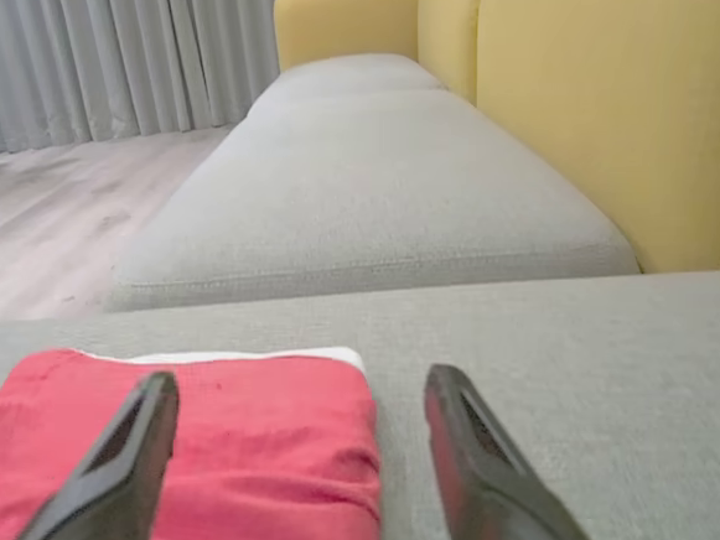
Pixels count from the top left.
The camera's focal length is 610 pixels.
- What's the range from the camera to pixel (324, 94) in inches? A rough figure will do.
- 66 in
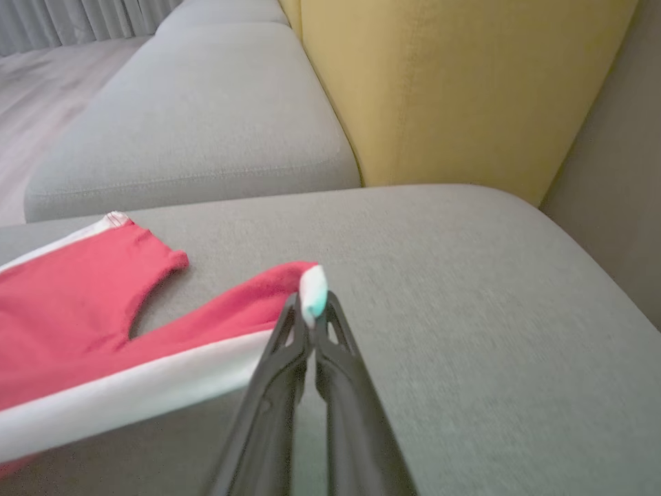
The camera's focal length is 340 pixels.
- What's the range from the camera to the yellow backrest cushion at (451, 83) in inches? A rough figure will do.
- 18 in
